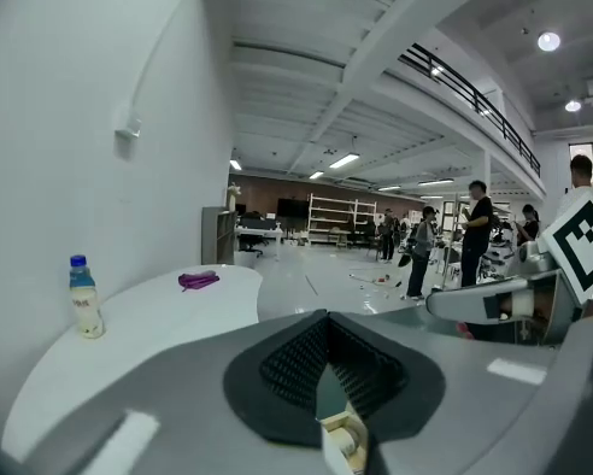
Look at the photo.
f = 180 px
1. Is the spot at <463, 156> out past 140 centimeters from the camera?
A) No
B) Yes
B
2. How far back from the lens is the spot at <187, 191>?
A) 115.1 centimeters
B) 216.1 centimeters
A
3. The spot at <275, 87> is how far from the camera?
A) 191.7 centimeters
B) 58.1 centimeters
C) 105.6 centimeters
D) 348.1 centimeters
A
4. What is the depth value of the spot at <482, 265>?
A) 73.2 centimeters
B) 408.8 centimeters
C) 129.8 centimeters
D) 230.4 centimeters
D
